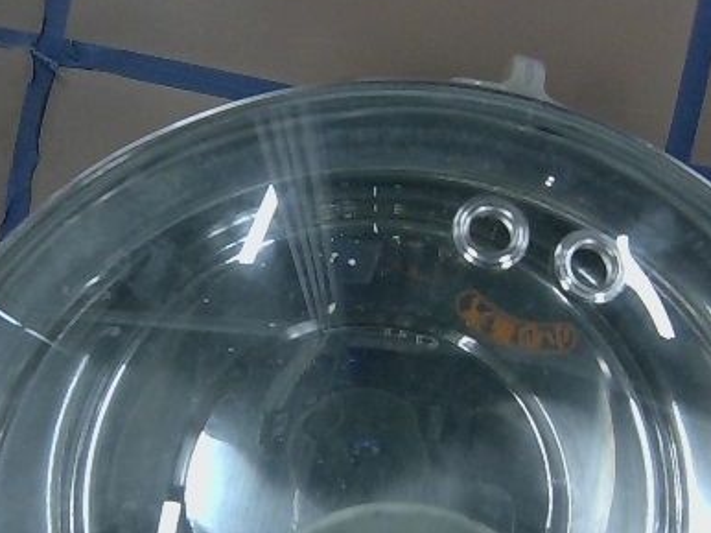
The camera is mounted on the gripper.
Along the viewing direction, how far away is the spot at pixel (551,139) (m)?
around 0.198 m
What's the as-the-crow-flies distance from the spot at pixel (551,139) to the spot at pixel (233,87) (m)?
around 0.165 m
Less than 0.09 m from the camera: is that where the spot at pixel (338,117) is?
no
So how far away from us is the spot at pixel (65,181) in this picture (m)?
around 0.327 m
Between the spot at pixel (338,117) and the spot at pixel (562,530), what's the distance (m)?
around 0.119 m
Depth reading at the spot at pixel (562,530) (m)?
around 0.219 m
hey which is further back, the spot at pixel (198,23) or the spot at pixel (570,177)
the spot at pixel (198,23)
